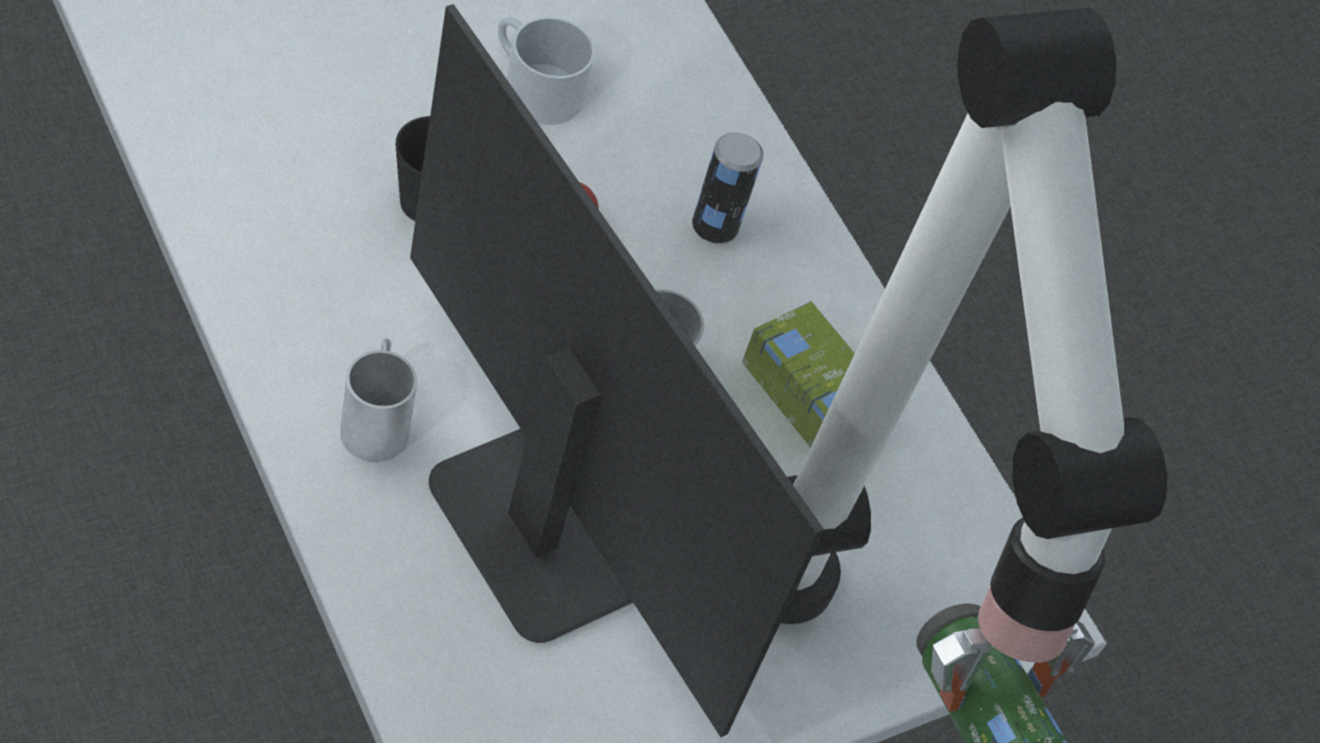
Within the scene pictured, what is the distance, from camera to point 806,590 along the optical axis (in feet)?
7.008

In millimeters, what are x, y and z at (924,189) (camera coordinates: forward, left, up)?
(3615, -437, 301)

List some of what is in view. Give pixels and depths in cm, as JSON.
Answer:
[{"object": "can", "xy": [727, 188], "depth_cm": 232.6}]

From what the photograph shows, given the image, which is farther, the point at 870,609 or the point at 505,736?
the point at 870,609

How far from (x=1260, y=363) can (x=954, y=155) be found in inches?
81.04

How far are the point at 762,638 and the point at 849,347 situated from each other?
531 millimetres

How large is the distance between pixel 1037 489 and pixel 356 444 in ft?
2.645

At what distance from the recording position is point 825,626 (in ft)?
7.079

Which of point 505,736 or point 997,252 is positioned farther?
point 997,252

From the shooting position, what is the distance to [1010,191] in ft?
5.114

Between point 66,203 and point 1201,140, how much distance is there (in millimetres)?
1906

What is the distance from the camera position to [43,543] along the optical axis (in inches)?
116.61

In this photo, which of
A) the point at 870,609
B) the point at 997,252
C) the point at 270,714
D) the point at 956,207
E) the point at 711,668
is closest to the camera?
the point at 956,207

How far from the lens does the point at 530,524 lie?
83.22 inches

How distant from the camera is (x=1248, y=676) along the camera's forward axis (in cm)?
318.8

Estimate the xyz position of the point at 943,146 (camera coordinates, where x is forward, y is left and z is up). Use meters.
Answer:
(3.677, -0.476, 0.378)

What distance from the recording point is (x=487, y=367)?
213.6 cm

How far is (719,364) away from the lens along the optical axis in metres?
2.316
